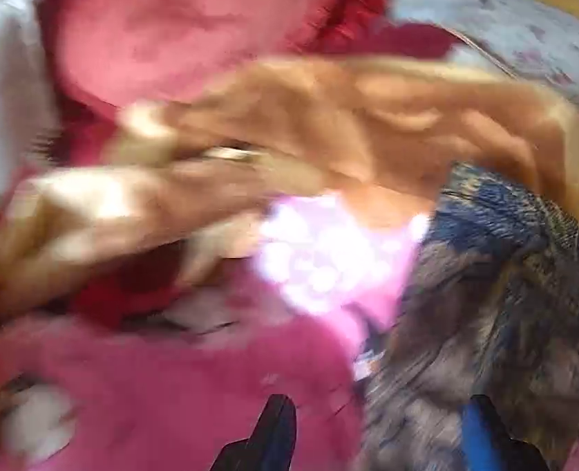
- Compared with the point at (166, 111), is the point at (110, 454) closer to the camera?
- Yes
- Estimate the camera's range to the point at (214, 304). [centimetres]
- 21.0 cm
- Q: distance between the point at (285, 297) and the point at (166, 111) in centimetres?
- 11.9 cm
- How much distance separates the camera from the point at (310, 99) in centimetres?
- 17.7 cm
